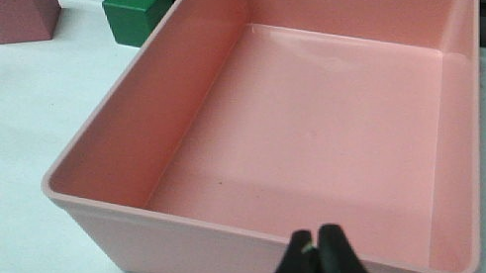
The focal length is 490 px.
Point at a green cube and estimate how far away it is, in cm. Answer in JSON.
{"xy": [135, 7], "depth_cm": 47.6}
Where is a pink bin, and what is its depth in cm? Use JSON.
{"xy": [300, 94], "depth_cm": 46.5}
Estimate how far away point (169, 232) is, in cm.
27.0
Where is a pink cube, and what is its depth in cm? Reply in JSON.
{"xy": [30, 5], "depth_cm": 48.4}
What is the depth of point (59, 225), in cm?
36.7
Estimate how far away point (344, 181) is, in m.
0.397
